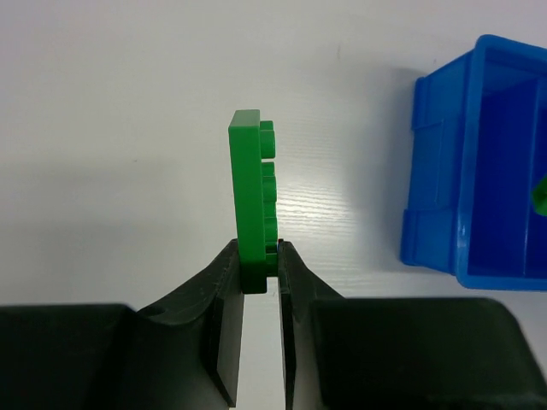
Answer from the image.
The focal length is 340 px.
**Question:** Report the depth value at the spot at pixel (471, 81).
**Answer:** Approximately 257 millimeters.

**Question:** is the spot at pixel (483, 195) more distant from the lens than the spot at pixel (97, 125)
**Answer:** Yes.

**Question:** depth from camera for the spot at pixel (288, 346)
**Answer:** Approximately 49 millimeters.

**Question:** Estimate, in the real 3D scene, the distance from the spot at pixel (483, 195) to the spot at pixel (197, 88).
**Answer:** Approximately 298 millimeters.

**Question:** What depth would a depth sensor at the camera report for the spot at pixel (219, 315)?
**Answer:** Approximately 75 millimeters.

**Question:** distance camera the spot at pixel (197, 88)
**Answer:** Approximately 288 millimeters.

